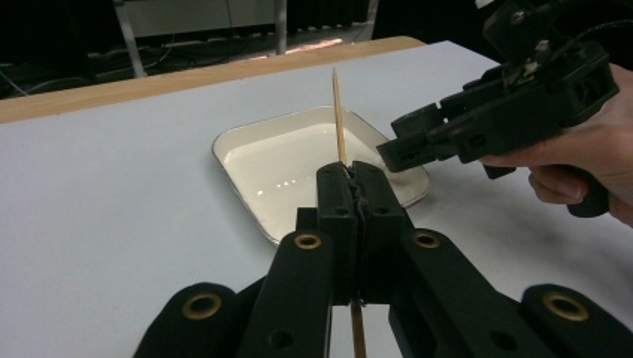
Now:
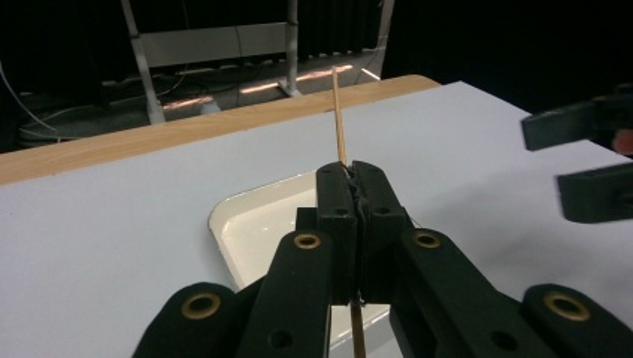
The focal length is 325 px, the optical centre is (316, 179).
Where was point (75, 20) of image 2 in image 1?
out of view
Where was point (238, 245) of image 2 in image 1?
[240, 171]
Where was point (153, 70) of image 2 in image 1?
[139, 41]
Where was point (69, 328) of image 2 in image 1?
[91, 234]
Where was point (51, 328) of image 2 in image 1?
[75, 234]
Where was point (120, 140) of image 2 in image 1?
[118, 89]
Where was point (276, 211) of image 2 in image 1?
[275, 144]
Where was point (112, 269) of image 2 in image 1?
[125, 189]
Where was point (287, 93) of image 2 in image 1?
hidden
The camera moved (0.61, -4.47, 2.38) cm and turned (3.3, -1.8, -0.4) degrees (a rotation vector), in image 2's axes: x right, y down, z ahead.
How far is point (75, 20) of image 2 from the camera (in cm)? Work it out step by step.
Same point in image 1: out of view, so can't triangulate
Depth by eye ≈ 121.9 cm
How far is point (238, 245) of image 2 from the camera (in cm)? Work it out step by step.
Same point in image 1: (240, 171)
Lens distortion: small
With the camera's turn undone = (240, 171) rotated by (-3.3, 1.8, 0.4) degrees = (251, 189)
Shift in y = 189 − 245 = -56 px
Pixels from centre = 189 − 179 = 10 px
Depth = (focal length × move down − pixels from centre × move ahead) ÷ shift = (325 × (-4.47) − 10 × 2.38) ÷ (-56) = (-1452.75 − 23.8) ÷ (-56) = -1476.55 ÷ (-56) = 26.4 cm
